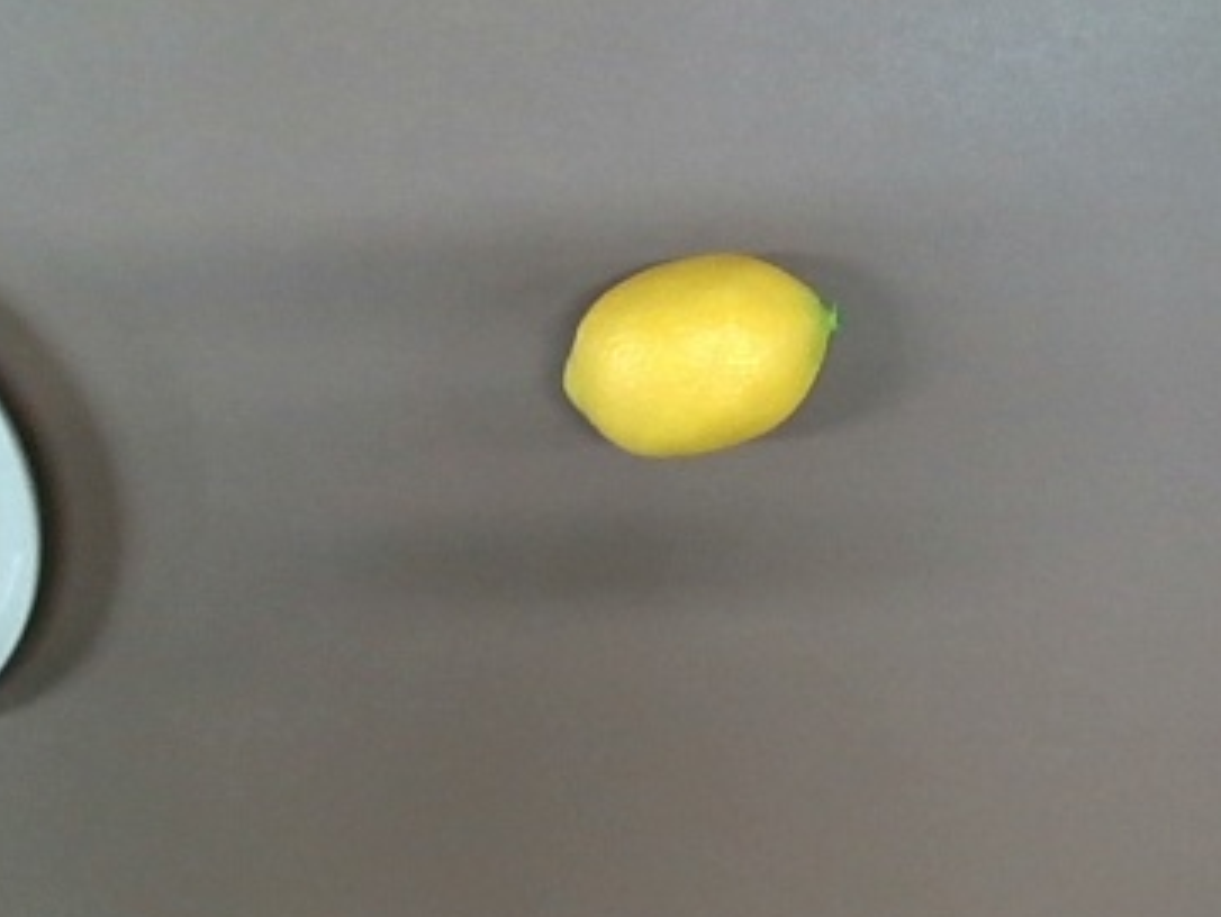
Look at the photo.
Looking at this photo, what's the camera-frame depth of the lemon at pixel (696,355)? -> 41.0 cm
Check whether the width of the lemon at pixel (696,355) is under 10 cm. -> yep
